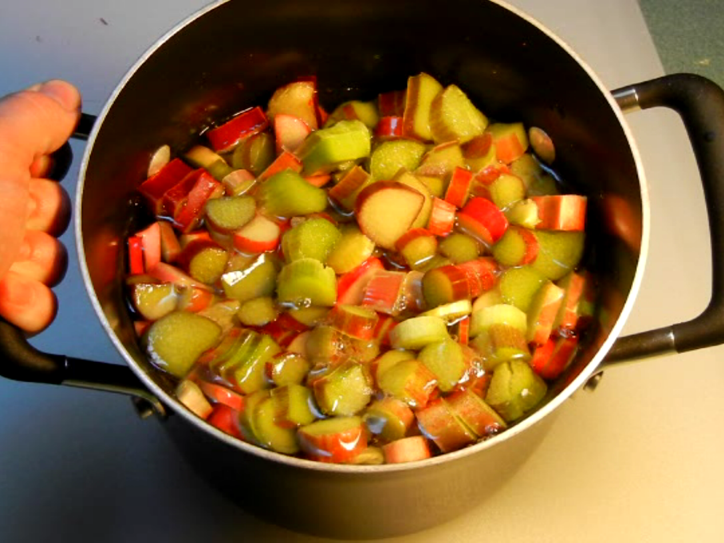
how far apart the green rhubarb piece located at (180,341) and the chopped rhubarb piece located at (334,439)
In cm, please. 8.6 cm
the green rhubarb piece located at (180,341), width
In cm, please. 2.6 cm
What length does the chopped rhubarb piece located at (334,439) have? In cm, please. 2.8 cm
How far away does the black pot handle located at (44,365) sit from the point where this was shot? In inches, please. 17.5 in
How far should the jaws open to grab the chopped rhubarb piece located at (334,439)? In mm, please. 18 mm
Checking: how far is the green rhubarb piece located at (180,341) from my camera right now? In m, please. 0.519 m
